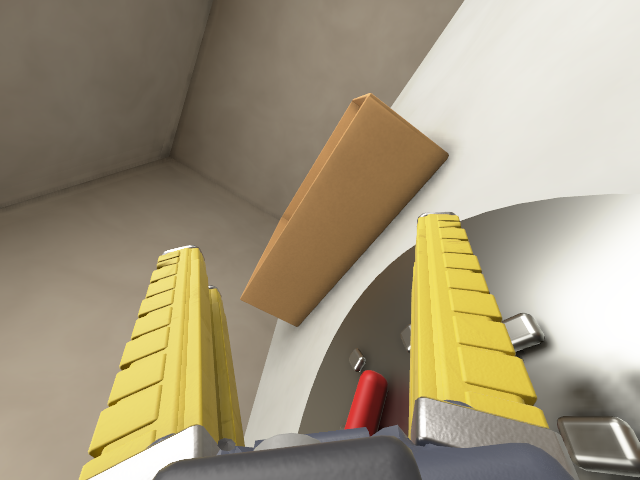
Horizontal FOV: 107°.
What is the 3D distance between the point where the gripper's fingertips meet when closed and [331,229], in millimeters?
422

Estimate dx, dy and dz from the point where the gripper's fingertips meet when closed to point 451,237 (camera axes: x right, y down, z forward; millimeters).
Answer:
(63, -13, -40)

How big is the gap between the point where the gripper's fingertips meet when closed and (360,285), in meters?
0.399

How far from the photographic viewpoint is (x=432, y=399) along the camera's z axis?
2.02 inches

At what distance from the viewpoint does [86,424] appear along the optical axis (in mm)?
991

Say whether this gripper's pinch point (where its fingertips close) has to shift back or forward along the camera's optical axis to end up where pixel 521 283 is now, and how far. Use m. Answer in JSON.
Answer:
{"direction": "forward", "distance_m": 0.027}

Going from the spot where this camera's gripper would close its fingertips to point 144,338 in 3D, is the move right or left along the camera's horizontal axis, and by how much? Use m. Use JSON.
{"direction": "left", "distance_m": 0.053}

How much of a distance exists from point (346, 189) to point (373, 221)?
99mm

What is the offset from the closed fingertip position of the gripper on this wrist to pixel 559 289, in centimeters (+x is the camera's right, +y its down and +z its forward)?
(15.7, 2.0, 0.5)

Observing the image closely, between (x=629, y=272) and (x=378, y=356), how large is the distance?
20.5cm

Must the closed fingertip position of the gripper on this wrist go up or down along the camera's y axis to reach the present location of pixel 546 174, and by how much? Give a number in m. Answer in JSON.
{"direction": "up", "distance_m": 0.086}

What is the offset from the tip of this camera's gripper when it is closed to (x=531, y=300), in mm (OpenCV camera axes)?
(148, 29, 16)

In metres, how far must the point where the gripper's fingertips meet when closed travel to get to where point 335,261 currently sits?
0.468

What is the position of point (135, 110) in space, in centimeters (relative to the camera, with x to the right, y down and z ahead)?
(-152.4, -106.9, 196.8)

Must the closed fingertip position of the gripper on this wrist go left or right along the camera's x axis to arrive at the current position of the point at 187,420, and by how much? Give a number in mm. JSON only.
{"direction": "left", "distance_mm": 27}

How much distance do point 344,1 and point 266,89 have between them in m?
0.988

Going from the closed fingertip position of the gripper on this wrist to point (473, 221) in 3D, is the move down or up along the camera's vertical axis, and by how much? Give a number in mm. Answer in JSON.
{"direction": "up", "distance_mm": 31}

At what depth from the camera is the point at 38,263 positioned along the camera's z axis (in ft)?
4.316

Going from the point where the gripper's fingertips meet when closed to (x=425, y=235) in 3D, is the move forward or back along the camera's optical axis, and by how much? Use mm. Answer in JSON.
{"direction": "back", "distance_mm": 33}

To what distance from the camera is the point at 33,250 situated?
4.424 feet
